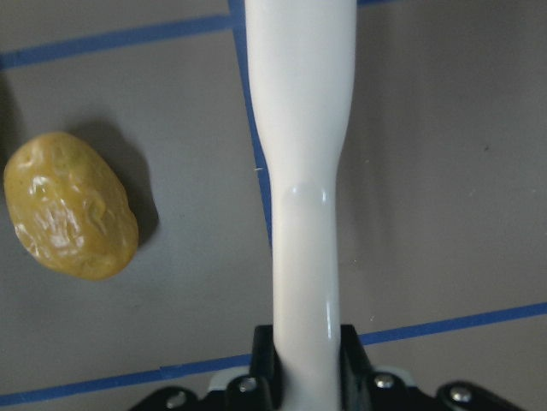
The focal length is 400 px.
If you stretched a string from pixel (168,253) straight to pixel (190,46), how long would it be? 0.137 m.
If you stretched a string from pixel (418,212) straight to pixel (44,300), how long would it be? 0.273 m.
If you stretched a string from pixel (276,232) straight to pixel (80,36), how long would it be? 0.191 m.
